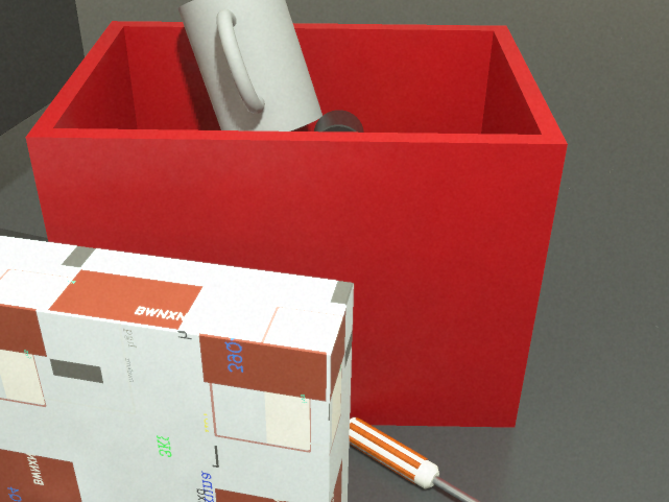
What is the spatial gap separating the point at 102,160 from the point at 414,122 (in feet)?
0.909

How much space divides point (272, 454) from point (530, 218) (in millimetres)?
201

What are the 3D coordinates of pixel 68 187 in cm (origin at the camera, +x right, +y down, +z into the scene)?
(-15.3, -3.7, 46.6)

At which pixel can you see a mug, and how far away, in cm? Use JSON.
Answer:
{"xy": [261, 55], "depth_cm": 54.2}

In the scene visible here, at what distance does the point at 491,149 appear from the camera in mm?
450

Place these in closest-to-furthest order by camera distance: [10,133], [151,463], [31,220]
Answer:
[151,463] < [31,220] < [10,133]

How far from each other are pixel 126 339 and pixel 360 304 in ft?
0.571

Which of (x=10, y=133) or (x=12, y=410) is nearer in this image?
(x=12, y=410)

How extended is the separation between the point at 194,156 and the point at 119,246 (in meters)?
0.080

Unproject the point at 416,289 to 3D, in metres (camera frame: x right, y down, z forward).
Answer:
(0.051, 0.024, 0.504)

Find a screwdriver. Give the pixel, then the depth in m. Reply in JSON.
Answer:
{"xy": [411, 465], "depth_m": 0.521}

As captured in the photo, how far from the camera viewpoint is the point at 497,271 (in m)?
0.496

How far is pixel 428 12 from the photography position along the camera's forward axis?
1.342 m

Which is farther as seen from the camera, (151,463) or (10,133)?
(10,133)

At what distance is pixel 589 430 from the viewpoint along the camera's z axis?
569 mm

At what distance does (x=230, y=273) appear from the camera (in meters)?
0.407

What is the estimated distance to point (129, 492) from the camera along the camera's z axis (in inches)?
17.46

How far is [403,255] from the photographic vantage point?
490 millimetres

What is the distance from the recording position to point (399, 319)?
51.8 cm
